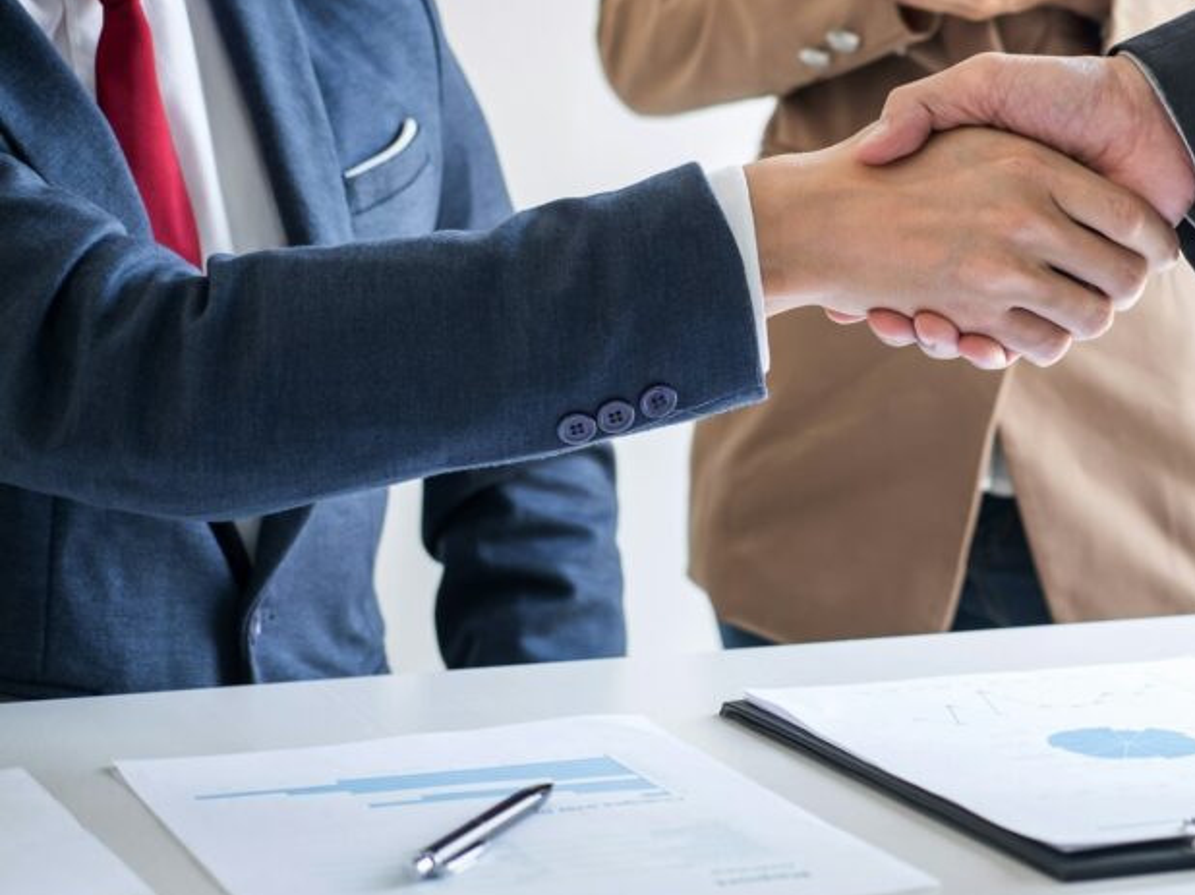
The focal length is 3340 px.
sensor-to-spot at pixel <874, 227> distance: 1.40 m
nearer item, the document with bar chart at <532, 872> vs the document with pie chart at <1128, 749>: The document with bar chart
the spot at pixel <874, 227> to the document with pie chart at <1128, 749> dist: 0.32 m
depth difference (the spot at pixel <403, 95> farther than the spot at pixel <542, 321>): 0.39 m
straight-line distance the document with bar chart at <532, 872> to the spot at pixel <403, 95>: 0.72 m
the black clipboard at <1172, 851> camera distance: 1.02 m
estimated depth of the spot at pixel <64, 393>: 1.28 m
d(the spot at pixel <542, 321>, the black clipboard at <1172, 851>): 0.36 m
